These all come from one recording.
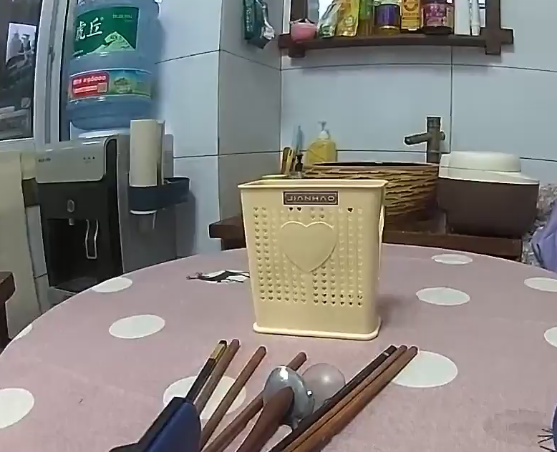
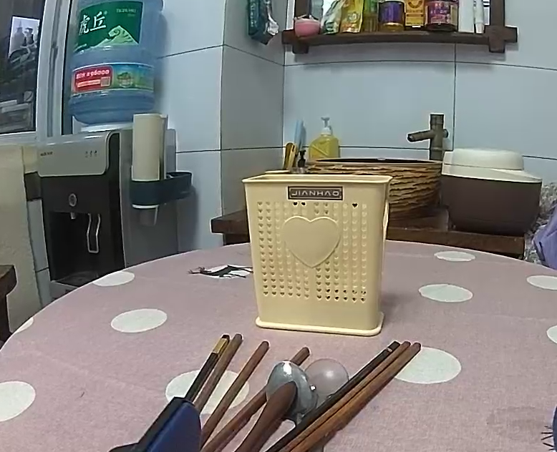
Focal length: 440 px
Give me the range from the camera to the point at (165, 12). 1.219 m.
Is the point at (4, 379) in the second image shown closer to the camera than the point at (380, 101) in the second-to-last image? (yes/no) Yes.
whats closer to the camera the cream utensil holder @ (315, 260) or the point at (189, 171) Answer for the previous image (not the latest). The cream utensil holder @ (315, 260).
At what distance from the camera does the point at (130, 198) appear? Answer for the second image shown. 1.095 m.
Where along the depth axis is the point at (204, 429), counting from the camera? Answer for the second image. 0.281 m.
